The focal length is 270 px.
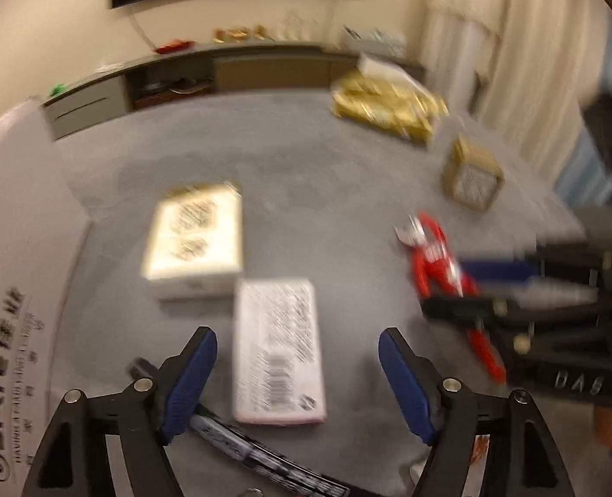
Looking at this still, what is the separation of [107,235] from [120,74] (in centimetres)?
136.4

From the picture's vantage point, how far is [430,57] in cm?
117.0

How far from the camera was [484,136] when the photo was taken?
377mm

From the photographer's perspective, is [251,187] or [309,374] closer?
[309,374]

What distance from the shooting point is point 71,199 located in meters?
0.140

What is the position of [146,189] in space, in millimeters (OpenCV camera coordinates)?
(-139, -53, 200)

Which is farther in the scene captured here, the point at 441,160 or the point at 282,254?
the point at 441,160

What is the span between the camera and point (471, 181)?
197 millimetres

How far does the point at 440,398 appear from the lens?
0.210 feet

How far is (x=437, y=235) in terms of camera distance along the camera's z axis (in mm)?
170

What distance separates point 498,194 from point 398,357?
0.871 feet

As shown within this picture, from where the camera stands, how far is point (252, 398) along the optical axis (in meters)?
0.094

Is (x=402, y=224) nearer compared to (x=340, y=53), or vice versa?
(x=402, y=224)

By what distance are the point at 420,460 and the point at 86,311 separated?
208 millimetres

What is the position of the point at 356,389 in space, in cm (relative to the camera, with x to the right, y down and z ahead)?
(2.5, 6.7, 11.4)

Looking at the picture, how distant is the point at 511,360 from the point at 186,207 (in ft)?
0.590

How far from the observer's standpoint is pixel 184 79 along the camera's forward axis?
1.206 meters

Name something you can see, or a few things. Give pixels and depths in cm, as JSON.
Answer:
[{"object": "staple box", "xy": [278, 352], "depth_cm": 10.9}, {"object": "black marker", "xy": [263, 456], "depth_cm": 8.1}]
